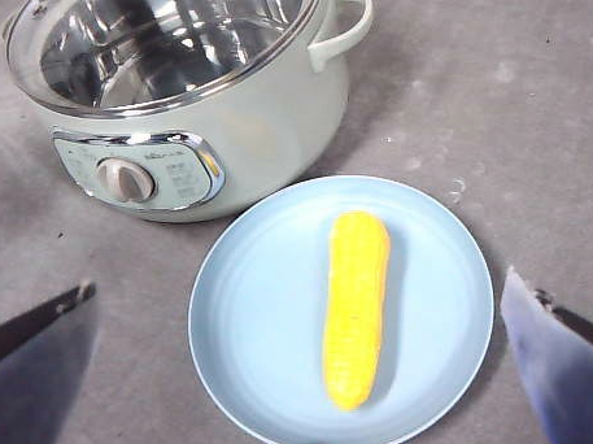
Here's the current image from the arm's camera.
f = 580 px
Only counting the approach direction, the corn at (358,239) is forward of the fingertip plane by 0.234 m.
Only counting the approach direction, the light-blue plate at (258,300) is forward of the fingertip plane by 0.240 m.
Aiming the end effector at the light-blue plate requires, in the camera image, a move down.
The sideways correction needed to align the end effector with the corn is 0.035 m right.
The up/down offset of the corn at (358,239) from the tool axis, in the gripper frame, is 0.102 m down.
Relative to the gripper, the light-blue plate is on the left.
